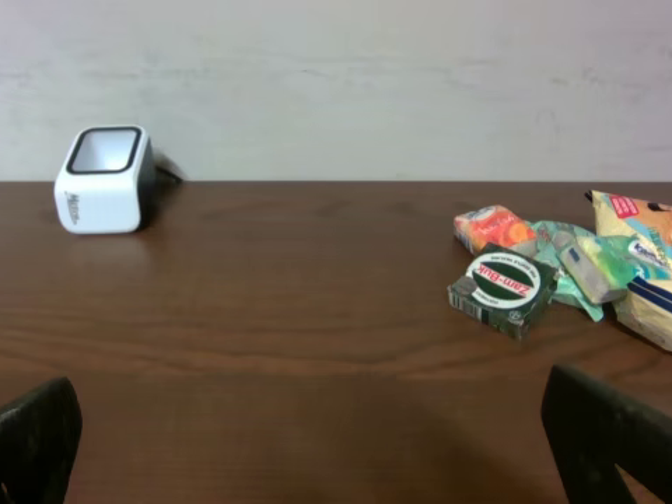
the teal packet @ x=569, y=296 side-to-side offset from the fingertips (cm) = right 22.3
the green Zam-Buk box @ x=504, y=289 side-to-side offset from the fingertips (cm) = right 15.8
the green Zam-Buk box @ x=504, y=289 ahead of fingertips along the gripper's axis (cm) = 24.2
the teal packet @ x=569, y=296 forward offset from the jaw tips along the tool axis (cm) = 25.9
